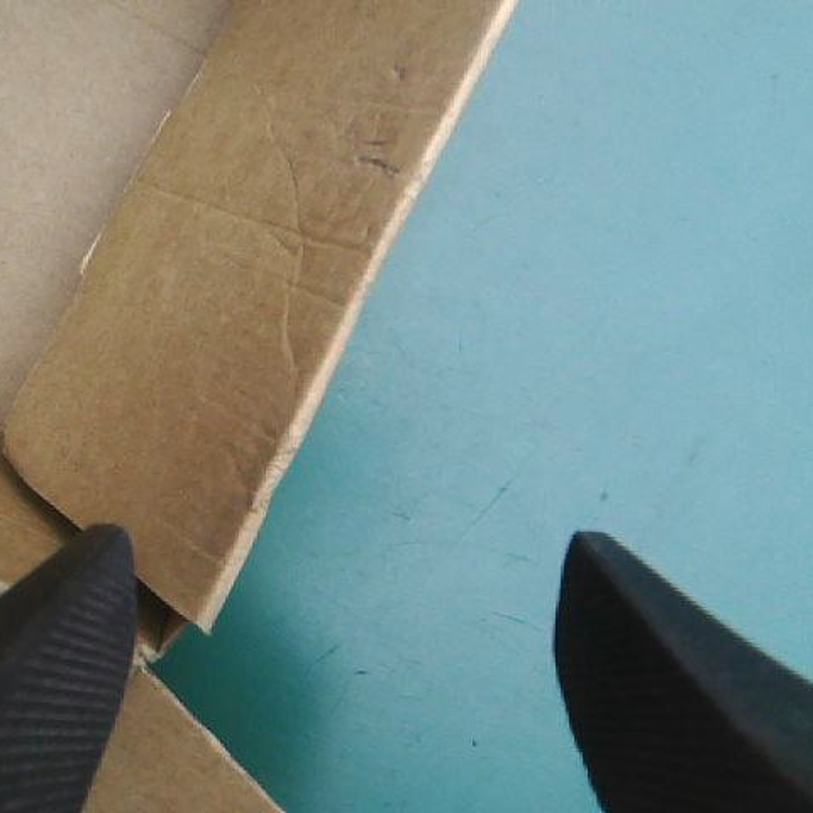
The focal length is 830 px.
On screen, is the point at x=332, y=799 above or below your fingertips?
The point at x=332, y=799 appears below the fingertips in the photo.
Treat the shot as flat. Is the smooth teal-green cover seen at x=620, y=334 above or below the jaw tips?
The smooth teal-green cover seen at x=620, y=334 appears above the jaw tips in the shot.
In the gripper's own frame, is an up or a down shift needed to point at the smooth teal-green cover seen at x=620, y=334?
Move the gripper down.
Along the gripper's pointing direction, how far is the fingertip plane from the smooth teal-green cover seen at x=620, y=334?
0.189m more.
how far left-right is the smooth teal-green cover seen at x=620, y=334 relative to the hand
Something like 0.101m right.
